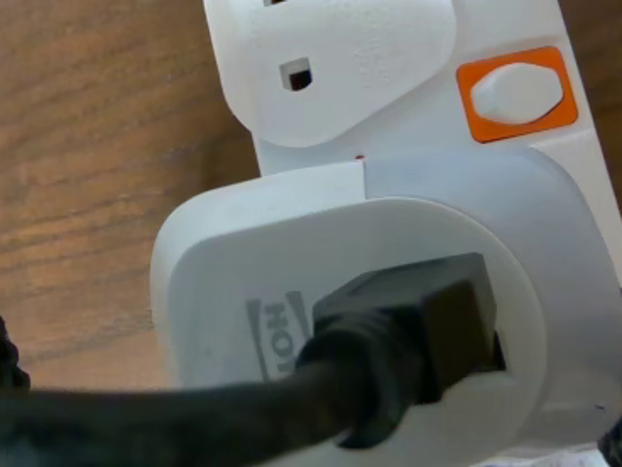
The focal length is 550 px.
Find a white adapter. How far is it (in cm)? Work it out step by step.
Location: (401, 75)
Endpoints: (154, 249), (594, 131)
Size in the image = sqrt((594 - 154)^2 + (249 - 131)^2) = 456 px
Actual size: about 8.4 cm
Distance = focal length * actual size / size in the image = 550 * 8.4 / 456 = 10.1 cm
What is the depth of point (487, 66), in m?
0.103
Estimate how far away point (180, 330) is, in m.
0.083
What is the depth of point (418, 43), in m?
0.103
